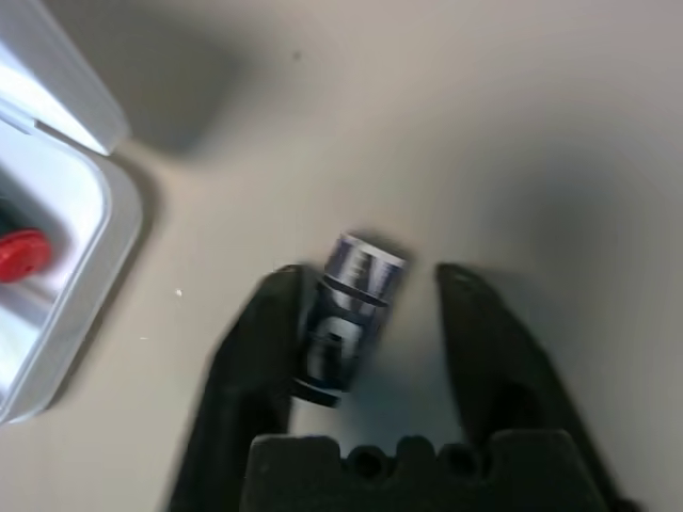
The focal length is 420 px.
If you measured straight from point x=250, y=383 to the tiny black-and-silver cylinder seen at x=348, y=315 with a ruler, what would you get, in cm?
around 4.0 cm
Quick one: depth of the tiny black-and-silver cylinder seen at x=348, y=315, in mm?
around 111 mm
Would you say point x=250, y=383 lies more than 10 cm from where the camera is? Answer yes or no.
no
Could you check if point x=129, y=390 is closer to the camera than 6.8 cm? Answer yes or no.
no
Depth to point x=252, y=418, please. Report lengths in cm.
around 7.5 cm
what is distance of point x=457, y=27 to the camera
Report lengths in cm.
around 11.6 cm
